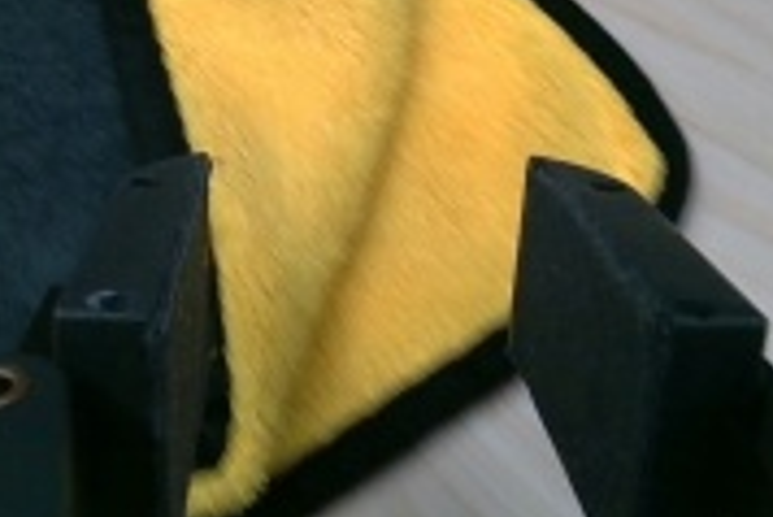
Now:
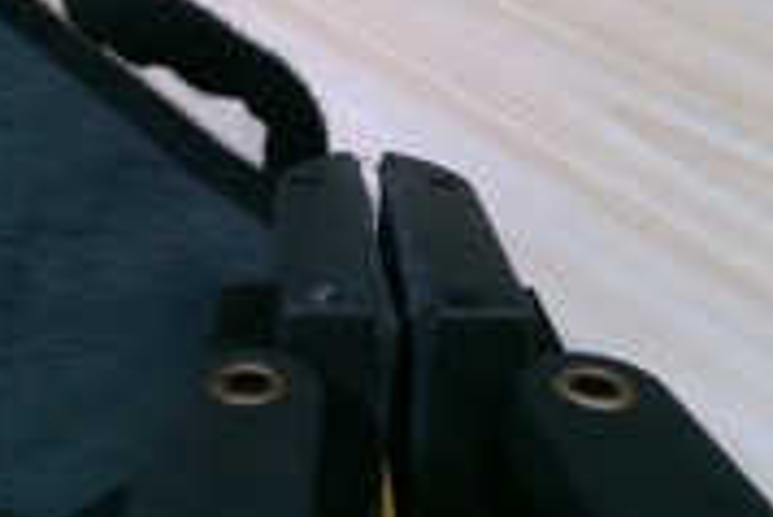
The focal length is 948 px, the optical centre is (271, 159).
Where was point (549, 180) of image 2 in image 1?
out of view
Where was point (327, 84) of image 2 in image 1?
out of view
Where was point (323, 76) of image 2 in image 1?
out of view
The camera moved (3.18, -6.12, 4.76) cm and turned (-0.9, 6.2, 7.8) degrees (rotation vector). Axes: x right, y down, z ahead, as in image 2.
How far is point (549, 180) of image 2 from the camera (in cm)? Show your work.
Same point in image 1: out of view, so can't triangulate
Depth ≈ 17.4 cm
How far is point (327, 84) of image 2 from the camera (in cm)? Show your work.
Same point in image 1: out of view, so can't triangulate
Depth ≈ 18.8 cm
